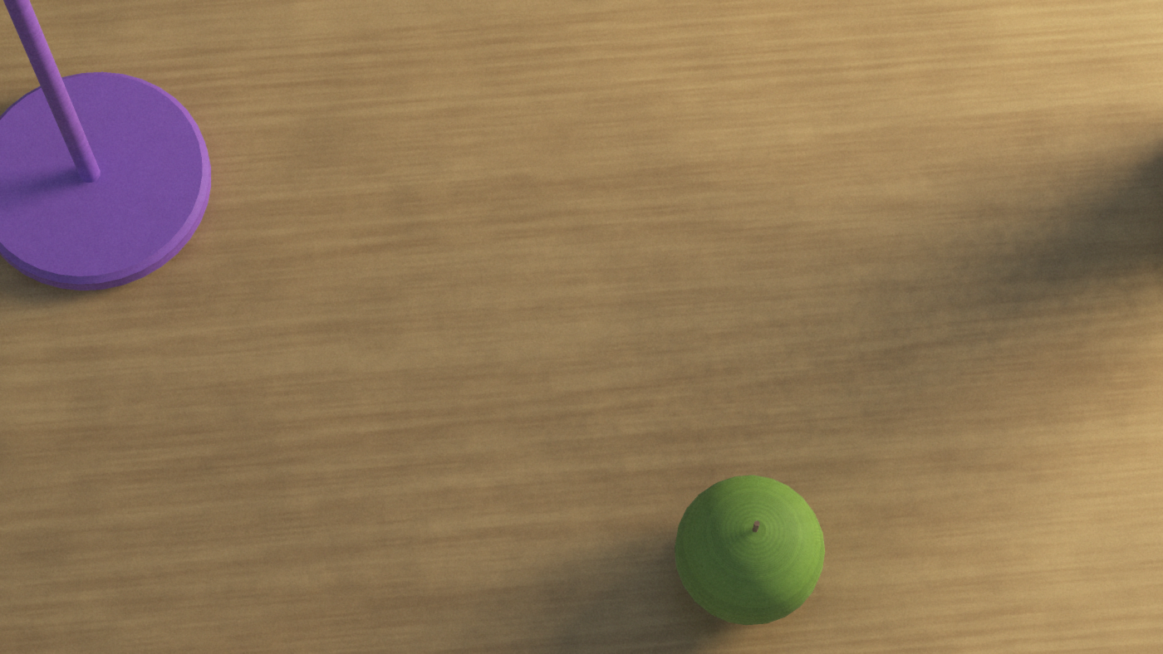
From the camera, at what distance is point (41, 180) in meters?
1.161

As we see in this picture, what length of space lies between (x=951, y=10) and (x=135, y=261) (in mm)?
445

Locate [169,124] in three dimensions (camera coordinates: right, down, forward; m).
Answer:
(-0.210, -0.103, 1.173)

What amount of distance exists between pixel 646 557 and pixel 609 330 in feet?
0.388

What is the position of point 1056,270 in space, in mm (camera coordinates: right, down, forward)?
(240, -29, 1164)

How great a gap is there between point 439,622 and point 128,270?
236mm

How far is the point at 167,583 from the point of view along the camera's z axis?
1.097m

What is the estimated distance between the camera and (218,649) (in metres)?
1.086

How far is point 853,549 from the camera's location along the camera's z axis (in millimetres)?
1108

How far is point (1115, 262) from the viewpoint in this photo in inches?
45.91

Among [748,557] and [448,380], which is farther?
[448,380]

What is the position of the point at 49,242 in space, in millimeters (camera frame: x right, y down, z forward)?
(-265, -42, 1148)

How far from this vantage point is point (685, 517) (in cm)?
106.6

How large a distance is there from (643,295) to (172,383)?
0.238 m

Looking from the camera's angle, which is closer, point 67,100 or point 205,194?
point 67,100

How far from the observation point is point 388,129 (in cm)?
118.9

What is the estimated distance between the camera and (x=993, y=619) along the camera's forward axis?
3.594 feet

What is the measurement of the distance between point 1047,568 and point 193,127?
479 millimetres

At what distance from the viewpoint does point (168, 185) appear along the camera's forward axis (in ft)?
3.807

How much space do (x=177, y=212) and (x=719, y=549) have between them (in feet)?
1.076

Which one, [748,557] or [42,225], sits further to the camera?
[42,225]
